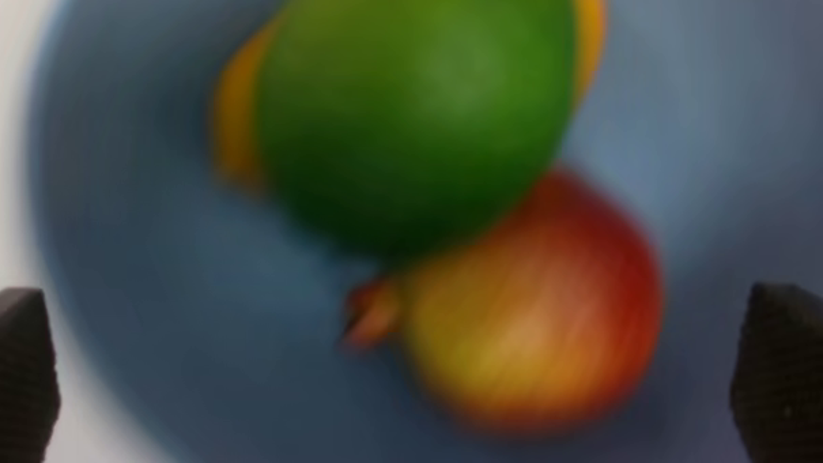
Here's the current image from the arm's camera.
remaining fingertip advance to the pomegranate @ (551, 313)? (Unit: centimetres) 7.4 centimetres ahead.
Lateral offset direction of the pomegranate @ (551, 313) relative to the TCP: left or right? Right, as far as I can tell.
